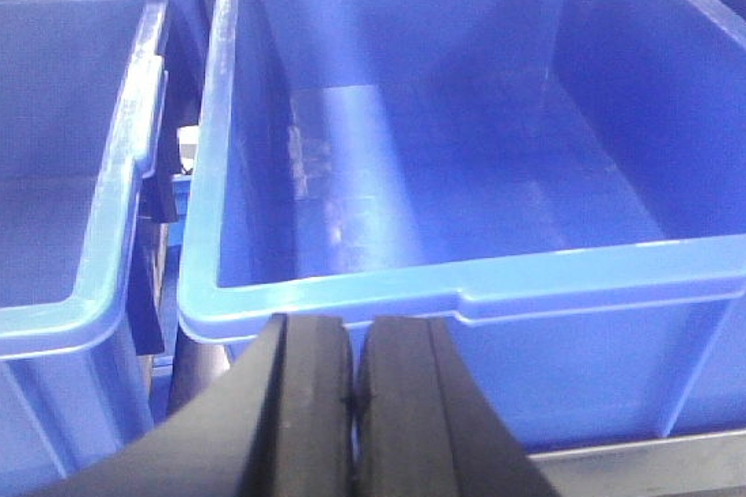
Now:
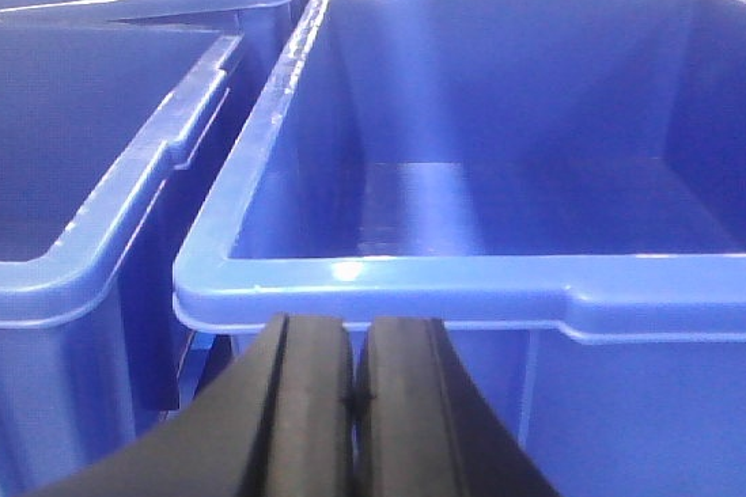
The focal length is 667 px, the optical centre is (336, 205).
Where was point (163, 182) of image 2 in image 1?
[138, 194]
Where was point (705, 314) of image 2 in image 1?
[548, 300]
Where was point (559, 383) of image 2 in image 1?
[457, 343]
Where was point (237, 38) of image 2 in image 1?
[162, 6]
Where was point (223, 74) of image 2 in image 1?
[160, 60]
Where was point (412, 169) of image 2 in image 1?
[333, 94]
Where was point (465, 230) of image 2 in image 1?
[385, 156]
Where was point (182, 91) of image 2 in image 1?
[130, 89]
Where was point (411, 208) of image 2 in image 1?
[336, 137]
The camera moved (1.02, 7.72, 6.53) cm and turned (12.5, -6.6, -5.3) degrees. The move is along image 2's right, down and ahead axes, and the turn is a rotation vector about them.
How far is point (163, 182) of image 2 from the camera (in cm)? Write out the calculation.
In image 1: (138, 194)
Lens distortion: small
Corrected for the turn = (138, 194) rotated by (-12.5, 6.6, 5.3) degrees = (212, 325)
Shift in y = 325 - 182 = 143 px
Pixels from centre = 325 - 205 = 120 px
Depth = (focal length × move down - pixels from centre × move ahead) / shift = (667 × 7.72 - 120 × 6.53) / 143 = (5149.24 - 783.6) / 143 = 4365.64 / 143 = 30.5 cm
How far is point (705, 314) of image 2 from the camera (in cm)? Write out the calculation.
In image 1: (548, 300)
Lens distortion: small
Corrected for the turn = (548, 300) rotated by (-12.5, 6.6, 5.3) degrees = (635, 490)
Shift in y = 490 - 314 = 176 px
Pixels from centre = 490 - 205 = 285 px
Depth = (focal length × move down - pixels from centre × move ahead) / shift = (667 × 7.72 - 285 × 6.53) / 176 = (5149.24 - 1861.05) / 176 = 3288.19 / 176 = 18.7 cm
